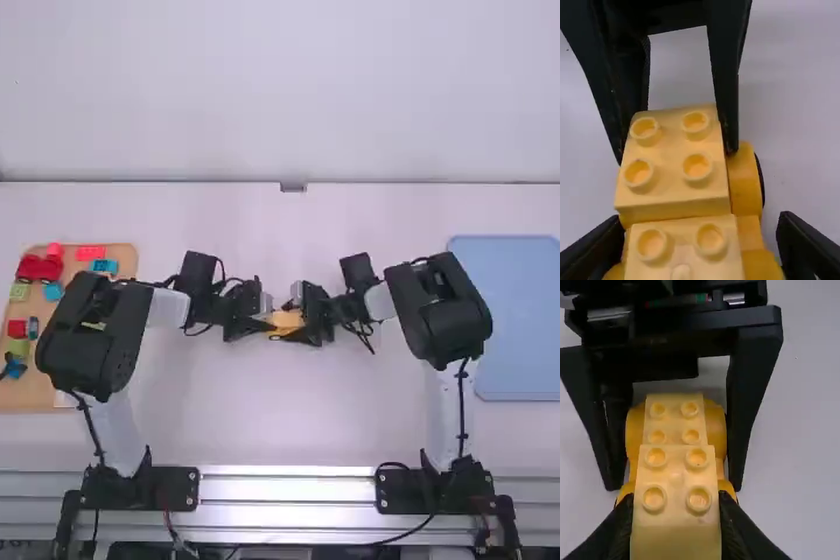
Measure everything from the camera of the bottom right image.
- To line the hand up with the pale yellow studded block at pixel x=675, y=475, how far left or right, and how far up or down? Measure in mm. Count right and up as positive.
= -1, 13
